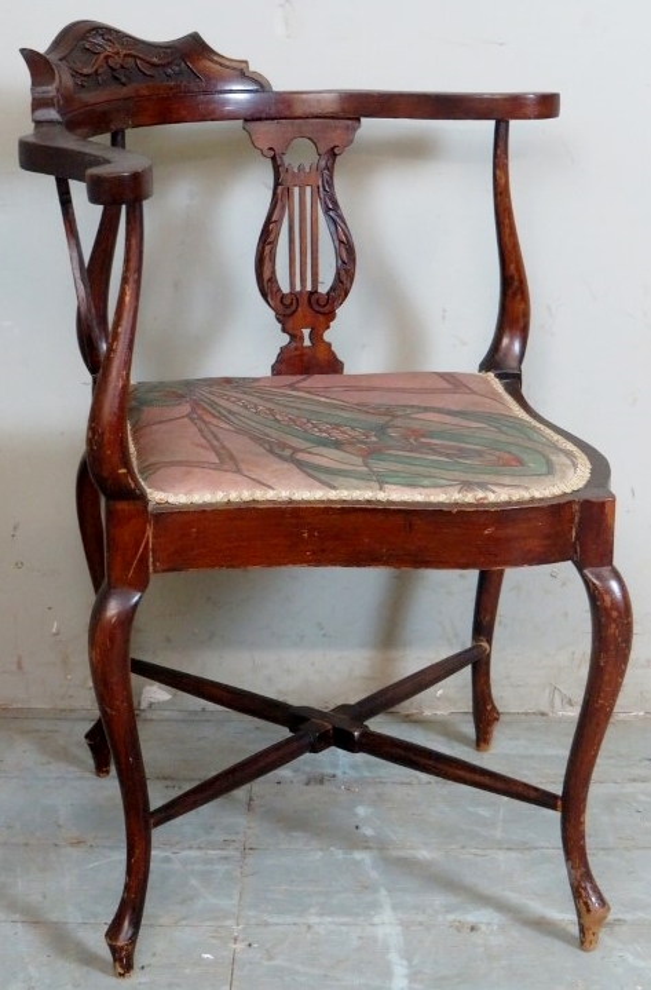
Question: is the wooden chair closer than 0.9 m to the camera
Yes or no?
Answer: no

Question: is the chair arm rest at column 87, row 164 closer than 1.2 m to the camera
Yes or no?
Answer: no

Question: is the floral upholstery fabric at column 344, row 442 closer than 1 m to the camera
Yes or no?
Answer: no

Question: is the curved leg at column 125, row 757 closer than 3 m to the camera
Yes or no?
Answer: yes

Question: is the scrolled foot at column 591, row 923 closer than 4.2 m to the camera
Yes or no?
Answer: yes

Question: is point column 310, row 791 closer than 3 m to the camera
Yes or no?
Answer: yes

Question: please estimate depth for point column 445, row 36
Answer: 2.28 m

